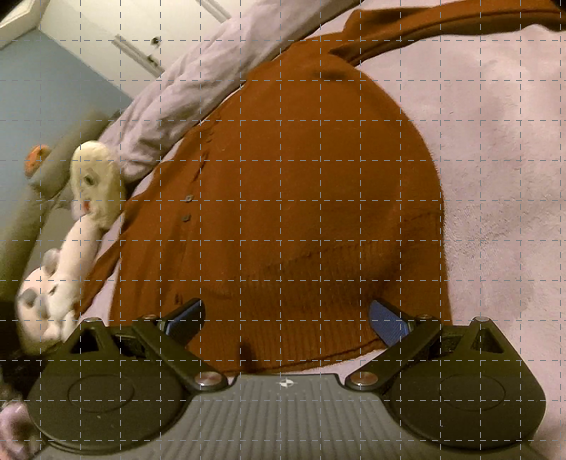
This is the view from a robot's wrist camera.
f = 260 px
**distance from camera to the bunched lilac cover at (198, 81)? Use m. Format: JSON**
{"estimate_m": 0.502}

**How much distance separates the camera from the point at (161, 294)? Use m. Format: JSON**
{"estimate_m": 0.255}

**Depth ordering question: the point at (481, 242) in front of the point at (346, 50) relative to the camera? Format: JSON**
{"estimate": true}

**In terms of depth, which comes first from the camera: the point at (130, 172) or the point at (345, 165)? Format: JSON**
{"estimate": "point at (345, 165)"}

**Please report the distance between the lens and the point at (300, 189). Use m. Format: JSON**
{"estimate_m": 0.179}

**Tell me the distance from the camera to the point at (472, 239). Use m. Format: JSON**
{"estimate_m": 0.100}

